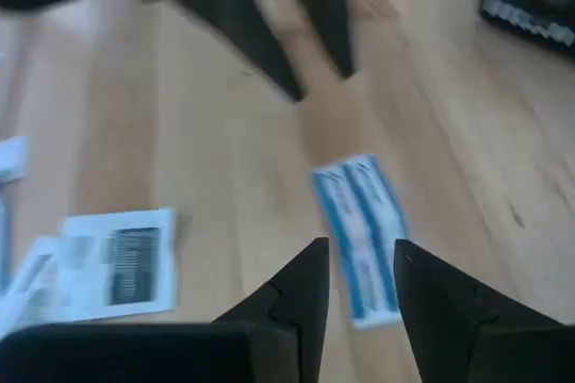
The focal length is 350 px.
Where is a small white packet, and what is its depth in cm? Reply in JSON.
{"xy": [117, 267], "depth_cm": 16.6}
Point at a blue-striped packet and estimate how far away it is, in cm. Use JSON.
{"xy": [358, 201], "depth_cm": 17.4}
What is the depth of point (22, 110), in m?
0.217
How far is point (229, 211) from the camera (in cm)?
17.6
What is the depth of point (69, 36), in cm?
24.6
